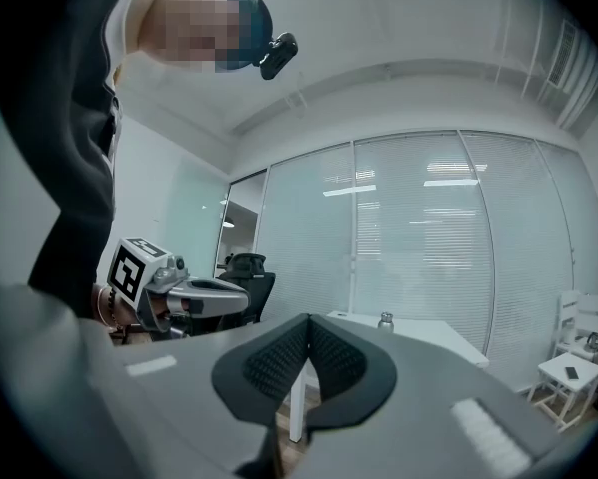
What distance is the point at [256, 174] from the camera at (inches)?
roughly 83.4 in

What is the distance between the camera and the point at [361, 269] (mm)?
roughly 1104 mm

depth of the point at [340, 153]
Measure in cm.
roughly 142.2 cm

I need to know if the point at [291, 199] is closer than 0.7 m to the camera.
no

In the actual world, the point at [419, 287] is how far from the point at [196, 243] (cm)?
roughly 262.8 cm

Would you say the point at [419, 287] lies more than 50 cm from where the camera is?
yes

